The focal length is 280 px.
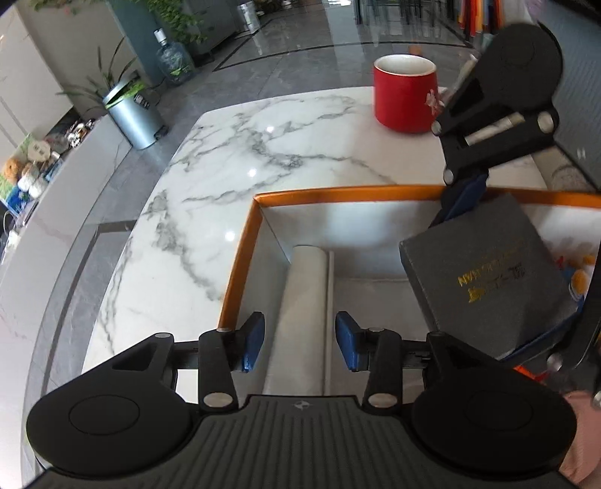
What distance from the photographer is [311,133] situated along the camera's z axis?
0.353 metres

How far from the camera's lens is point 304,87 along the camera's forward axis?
1.340 meters

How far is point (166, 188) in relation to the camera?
38.8 centimetres

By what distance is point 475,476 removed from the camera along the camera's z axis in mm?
36

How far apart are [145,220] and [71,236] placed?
46.96 inches

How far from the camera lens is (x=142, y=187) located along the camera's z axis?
3.902 feet

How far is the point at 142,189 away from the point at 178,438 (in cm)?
141.1

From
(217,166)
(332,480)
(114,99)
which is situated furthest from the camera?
(114,99)

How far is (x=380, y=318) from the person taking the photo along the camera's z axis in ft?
0.686

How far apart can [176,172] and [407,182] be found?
33.9 centimetres

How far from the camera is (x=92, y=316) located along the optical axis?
85.7 cm

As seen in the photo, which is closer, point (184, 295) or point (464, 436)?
point (464, 436)

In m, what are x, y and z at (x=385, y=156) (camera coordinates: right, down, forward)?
(0.092, -0.121, 0.298)

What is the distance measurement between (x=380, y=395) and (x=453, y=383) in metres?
0.021

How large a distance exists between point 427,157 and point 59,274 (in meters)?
1.598

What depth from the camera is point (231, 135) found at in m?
0.408

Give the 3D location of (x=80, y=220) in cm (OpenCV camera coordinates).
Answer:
(-116.0, -22.3, 112.6)

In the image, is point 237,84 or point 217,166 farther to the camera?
point 237,84

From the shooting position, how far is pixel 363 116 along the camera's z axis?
1.138 feet

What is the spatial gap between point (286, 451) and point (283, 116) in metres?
0.436

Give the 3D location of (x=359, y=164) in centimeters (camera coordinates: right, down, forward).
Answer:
(6.1, -11.1, 30.1)

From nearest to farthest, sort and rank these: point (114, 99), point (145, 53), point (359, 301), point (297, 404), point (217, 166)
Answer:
point (297, 404)
point (359, 301)
point (217, 166)
point (114, 99)
point (145, 53)

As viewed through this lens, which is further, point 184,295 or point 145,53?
point 145,53
